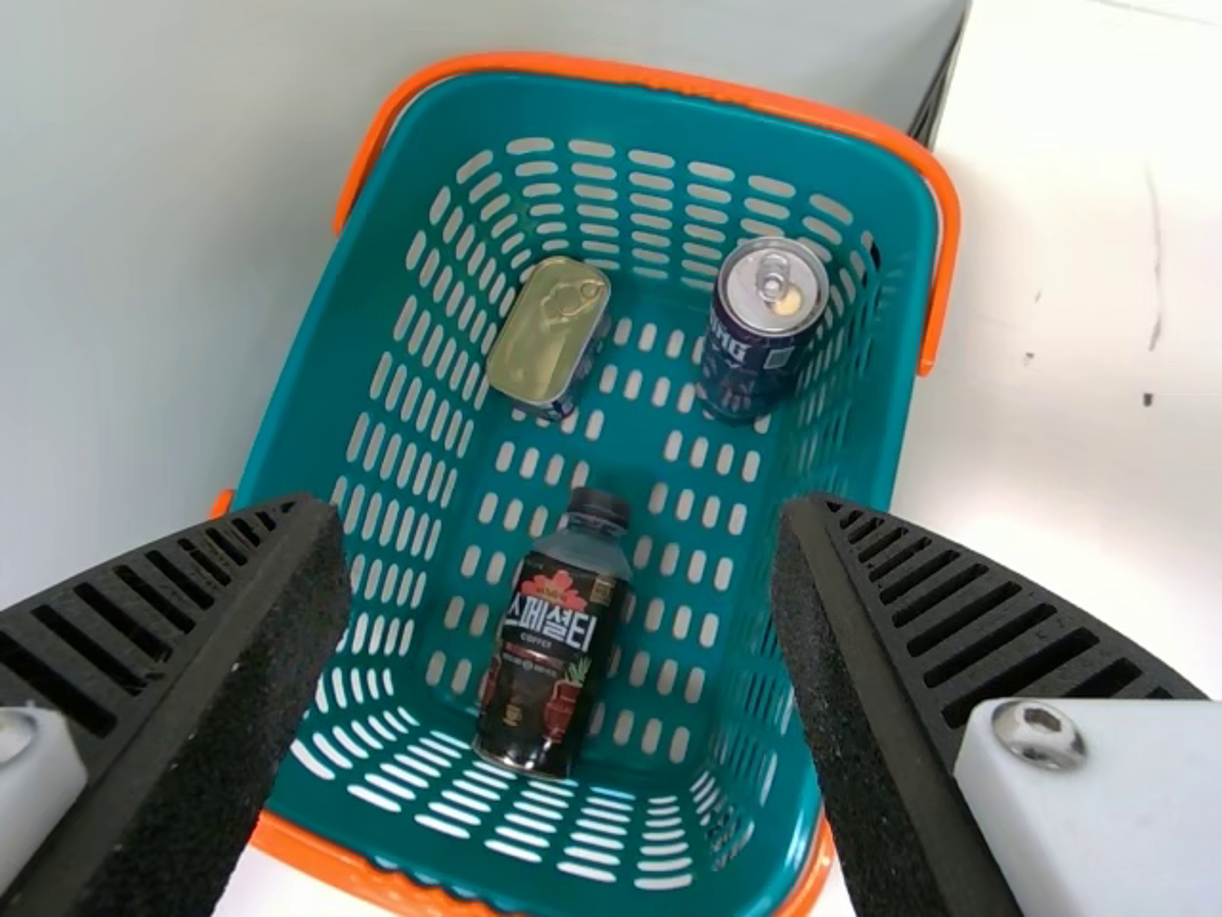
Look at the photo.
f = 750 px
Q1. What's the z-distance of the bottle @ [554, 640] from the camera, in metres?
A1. 0.413 metres

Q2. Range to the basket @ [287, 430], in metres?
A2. 0.315 metres

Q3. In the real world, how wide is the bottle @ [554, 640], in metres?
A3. 0.066 metres

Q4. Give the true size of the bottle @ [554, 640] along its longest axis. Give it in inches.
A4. 6.4 inches

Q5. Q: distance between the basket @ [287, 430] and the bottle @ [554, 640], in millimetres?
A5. 185 millimetres

